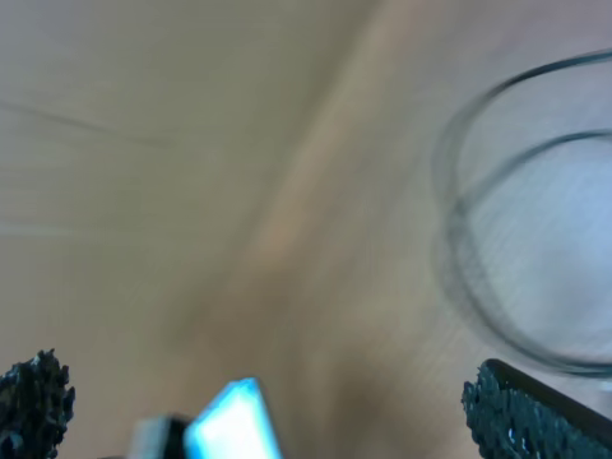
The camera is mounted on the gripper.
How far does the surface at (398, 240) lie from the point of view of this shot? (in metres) 0.448
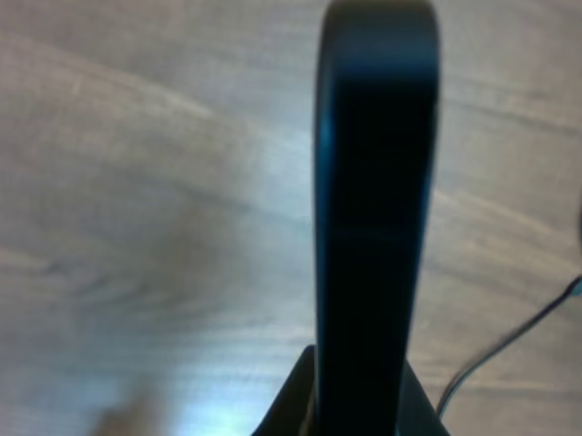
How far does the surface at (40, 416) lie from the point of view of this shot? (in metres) 0.376
